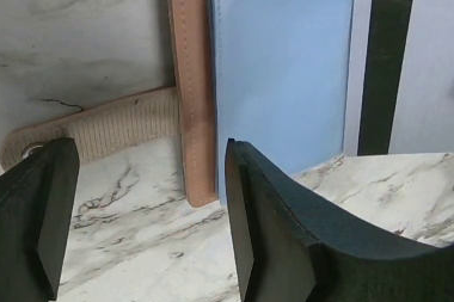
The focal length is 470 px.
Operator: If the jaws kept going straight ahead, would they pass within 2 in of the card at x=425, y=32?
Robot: No.
